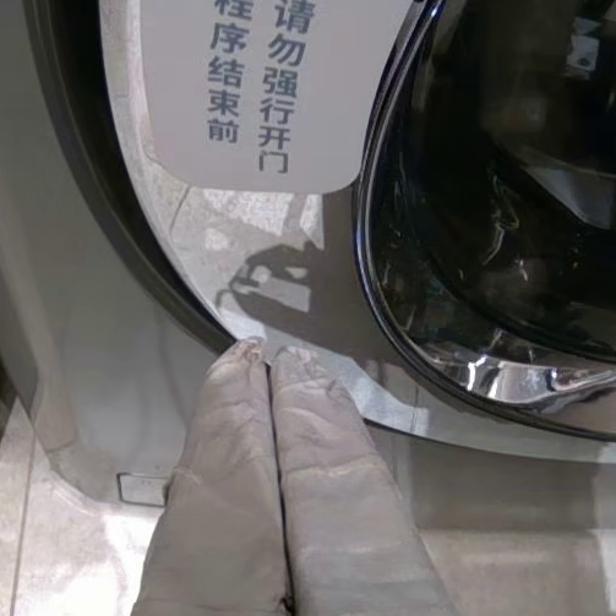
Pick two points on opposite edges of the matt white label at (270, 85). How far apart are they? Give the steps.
Actual size ≈ 5.2 cm
Edge pixels: (143, 85), (377, 85)
Size in the image = 377 − 143 = 234 px
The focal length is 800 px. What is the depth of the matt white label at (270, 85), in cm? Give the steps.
Distance from the camera = focal length × actual size / size in the image = 800 × 5.2 / 234 = 17.8 cm
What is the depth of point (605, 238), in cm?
26.5
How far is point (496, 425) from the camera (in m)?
0.365
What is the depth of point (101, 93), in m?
0.187
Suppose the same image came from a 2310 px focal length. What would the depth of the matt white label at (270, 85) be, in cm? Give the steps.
Distance from the camera = focal length × actual size / size in the image = 2310 × 5.2 / 234 = 51.3 cm
